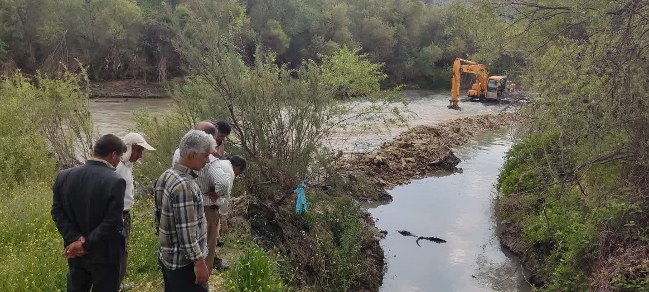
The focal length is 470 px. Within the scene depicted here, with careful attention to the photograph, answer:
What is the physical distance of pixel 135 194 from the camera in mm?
7423

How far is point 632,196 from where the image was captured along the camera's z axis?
599 centimetres

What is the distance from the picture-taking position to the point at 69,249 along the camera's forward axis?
3.16 m

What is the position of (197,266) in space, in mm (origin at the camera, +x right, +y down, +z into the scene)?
(-849, 800, 3122)

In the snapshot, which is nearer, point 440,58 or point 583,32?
point 583,32

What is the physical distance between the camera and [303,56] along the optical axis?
37.0 metres

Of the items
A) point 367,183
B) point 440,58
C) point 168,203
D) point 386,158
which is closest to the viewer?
point 168,203

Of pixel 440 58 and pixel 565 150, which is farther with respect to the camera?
pixel 440 58

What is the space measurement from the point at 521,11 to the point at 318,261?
5089 mm

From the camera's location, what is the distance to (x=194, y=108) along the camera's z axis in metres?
7.91

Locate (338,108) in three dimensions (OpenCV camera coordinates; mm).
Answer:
(250, -668, 8362)

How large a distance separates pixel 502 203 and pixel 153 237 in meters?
8.01

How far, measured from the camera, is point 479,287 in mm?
8116

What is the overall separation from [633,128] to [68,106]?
9.80 m

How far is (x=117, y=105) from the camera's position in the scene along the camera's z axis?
27.1 m

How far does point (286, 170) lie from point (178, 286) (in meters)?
4.40

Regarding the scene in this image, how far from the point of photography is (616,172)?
22.6 ft

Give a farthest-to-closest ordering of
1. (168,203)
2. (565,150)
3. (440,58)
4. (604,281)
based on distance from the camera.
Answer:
1. (440,58)
2. (565,150)
3. (604,281)
4. (168,203)

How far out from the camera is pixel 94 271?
3355 mm

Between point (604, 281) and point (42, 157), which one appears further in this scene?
point (42, 157)

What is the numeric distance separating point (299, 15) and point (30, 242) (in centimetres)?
3343

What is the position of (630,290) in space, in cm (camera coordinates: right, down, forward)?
(351, 166, 550)

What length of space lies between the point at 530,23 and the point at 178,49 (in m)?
5.28
